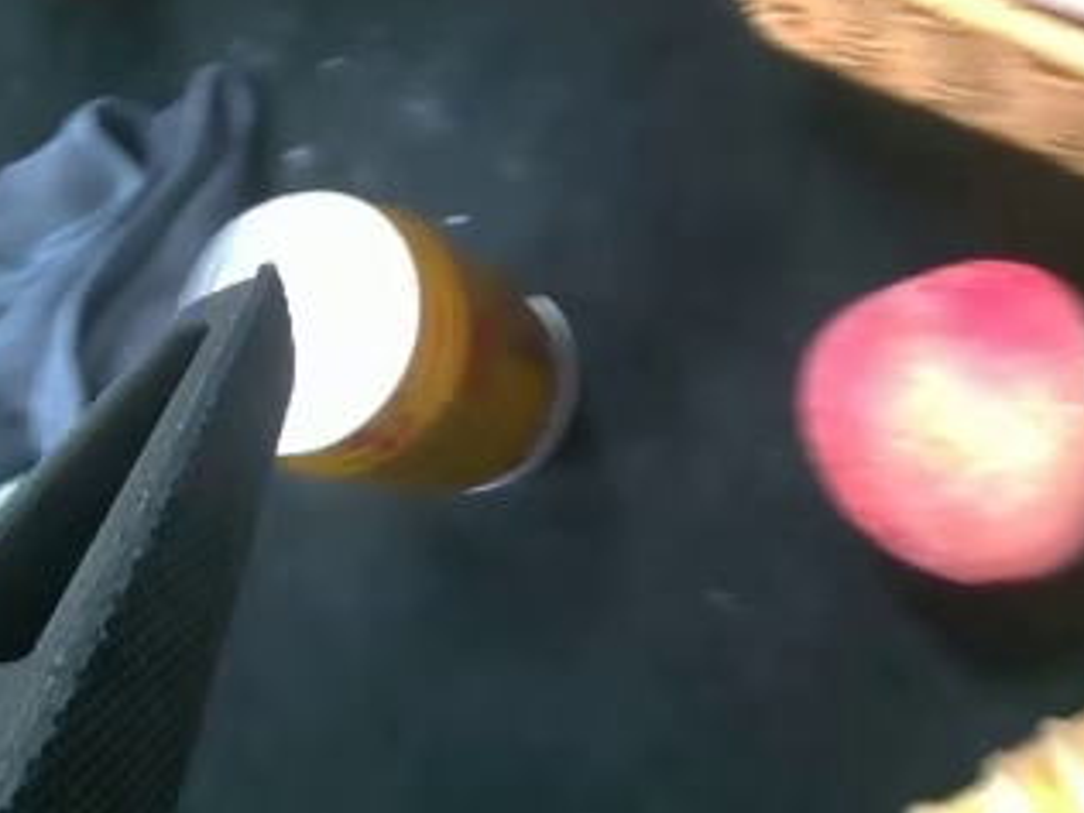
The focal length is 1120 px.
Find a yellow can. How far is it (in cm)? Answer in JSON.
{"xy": [437, 358], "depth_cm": 24.5}
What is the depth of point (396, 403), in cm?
24.1
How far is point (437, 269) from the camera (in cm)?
24.9
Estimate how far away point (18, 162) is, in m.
0.41
